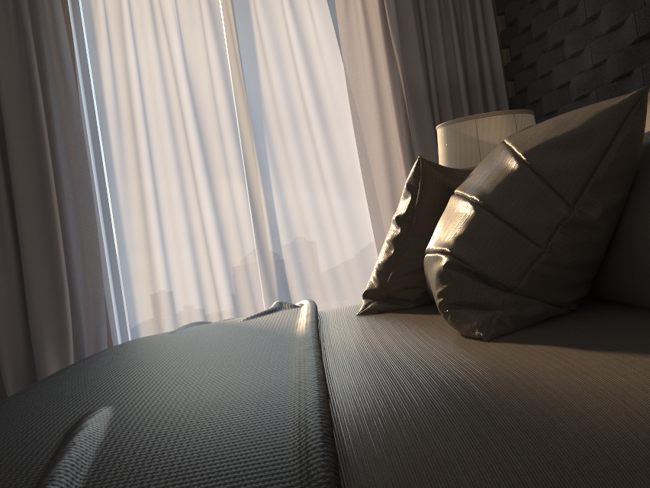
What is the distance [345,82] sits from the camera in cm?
394

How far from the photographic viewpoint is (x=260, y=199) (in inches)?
149

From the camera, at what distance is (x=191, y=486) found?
69cm

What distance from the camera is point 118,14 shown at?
145 inches

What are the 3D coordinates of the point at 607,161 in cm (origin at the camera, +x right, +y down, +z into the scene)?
(49, -14, 113)

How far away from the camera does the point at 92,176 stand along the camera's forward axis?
368 centimetres

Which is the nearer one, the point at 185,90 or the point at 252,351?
the point at 252,351

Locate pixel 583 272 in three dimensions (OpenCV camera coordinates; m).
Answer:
(0.49, 0.05, 1.23)

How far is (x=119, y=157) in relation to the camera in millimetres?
3708

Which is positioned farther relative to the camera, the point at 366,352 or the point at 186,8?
the point at 186,8

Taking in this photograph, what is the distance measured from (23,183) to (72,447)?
3000mm

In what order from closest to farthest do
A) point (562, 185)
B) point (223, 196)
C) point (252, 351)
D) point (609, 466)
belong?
point (609, 466) → point (562, 185) → point (252, 351) → point (223, 196)

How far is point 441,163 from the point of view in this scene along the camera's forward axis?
9.42ft

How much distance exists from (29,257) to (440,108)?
7.82 ft

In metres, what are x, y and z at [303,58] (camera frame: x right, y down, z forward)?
(-0.12, -1.08, 3.93)

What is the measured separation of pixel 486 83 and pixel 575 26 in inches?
42.6

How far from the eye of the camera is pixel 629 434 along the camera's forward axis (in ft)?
2.22

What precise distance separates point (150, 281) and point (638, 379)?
3.21 meters

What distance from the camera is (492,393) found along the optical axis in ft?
2.72

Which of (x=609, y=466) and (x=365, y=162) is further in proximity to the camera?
(x=365, y=162)

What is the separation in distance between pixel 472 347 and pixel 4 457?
2.22 ft

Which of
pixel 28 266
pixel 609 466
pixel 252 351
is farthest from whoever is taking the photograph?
pixel 28 266

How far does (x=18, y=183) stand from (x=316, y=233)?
1.54m
